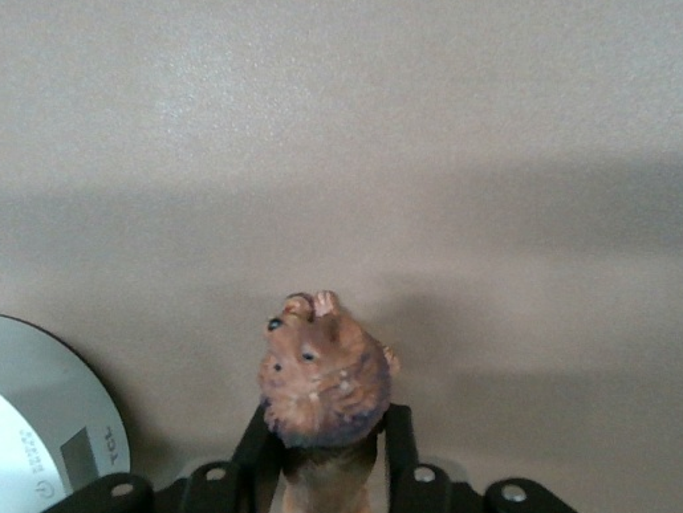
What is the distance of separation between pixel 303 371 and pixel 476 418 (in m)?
0.10

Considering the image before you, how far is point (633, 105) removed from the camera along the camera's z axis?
0.507 ft

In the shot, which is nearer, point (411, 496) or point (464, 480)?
point (411, 496)

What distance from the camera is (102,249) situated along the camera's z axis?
20.0 centimetres

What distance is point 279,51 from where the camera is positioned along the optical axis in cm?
17.1

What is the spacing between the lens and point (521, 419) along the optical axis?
18.4 centimetres

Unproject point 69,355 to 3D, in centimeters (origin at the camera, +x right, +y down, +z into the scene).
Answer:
(-10.9, 4.0, 21.0)

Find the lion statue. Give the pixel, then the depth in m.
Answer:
[329,377], 0.118 m

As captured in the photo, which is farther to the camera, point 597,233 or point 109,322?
point 109,322

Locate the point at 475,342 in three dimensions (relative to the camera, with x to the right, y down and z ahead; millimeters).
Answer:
(48, 31, 180)

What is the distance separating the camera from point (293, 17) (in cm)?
16.8

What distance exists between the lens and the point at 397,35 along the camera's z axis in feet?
0.54

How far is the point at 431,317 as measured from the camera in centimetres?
18.1

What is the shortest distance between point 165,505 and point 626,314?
0.493 feet

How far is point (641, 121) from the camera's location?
0.15 metres

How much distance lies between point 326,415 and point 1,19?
0.18m

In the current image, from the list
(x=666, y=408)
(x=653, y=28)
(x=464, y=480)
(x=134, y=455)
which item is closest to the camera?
(x=653, y=28)

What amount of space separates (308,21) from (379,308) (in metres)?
0.10
